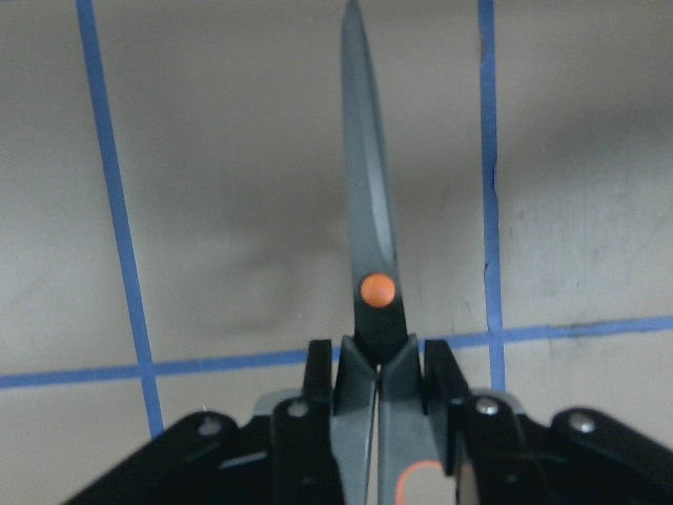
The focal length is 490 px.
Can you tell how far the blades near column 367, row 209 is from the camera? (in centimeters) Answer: 14.5 cm
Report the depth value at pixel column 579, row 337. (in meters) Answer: 0.336 m
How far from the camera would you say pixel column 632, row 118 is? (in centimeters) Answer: 31.9 cm
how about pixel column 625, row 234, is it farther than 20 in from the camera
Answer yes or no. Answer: no
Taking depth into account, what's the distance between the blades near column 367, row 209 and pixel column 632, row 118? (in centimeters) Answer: 26.3 cm
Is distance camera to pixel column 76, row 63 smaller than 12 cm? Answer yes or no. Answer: no
